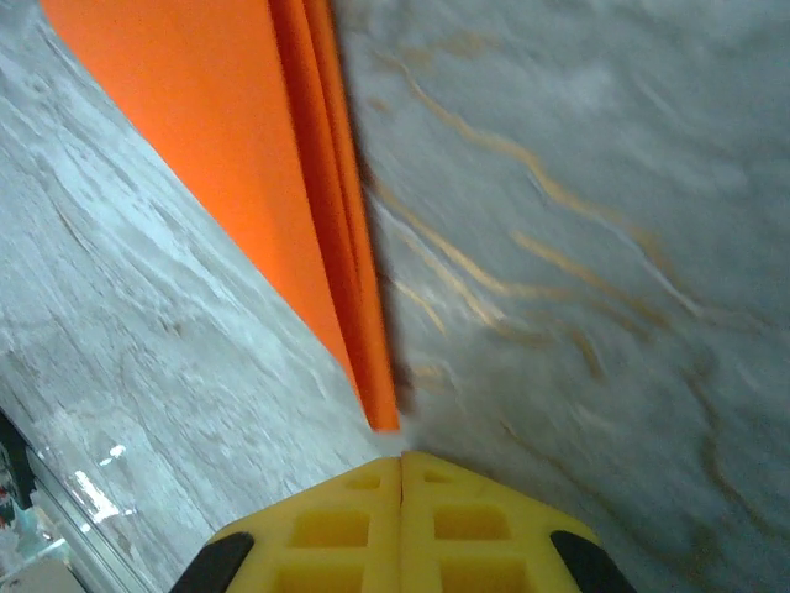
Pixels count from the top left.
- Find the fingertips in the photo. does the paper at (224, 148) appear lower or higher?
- The paper at (224, 148) is higher in the photo.
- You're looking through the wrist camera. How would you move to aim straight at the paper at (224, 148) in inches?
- Approximately 1.4 inches to the left and 2.3 inches up.
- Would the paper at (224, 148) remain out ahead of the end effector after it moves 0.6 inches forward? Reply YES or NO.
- YES
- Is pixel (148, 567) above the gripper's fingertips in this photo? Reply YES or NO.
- NO.
